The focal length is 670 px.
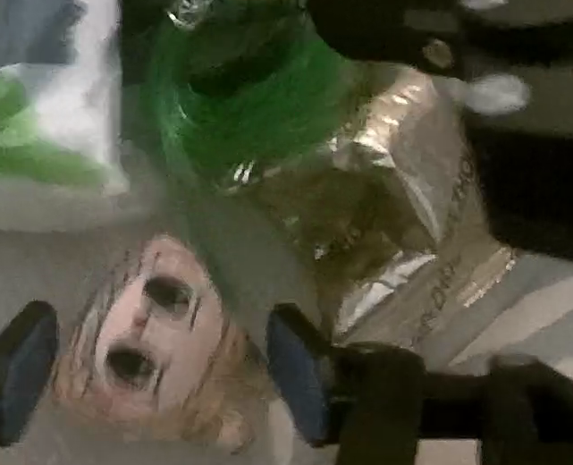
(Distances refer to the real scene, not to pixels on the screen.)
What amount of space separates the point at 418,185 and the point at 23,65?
9.5 centimetres

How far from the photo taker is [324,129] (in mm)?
160

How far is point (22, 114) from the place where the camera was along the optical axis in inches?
4.99

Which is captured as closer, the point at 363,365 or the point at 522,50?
the point at 522,50

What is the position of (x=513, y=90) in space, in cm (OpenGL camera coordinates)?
(2.6, 1.5, -7.1)

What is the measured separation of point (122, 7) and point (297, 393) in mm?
106

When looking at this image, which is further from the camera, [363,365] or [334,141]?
[334,141]

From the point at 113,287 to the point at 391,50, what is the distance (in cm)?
8.5

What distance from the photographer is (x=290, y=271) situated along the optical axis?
18.1 centimetres

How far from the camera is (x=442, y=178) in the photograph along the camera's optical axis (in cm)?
16.5

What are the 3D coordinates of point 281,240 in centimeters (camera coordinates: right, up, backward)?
(-0.1, -0.2, -17.5)

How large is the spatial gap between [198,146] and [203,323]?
44mm

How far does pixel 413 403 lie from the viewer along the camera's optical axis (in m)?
0.092

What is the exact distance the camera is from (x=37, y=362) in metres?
0.119

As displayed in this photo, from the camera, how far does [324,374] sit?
0.106m

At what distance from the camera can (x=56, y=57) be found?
0.133 metres

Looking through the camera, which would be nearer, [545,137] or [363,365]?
[545,137]
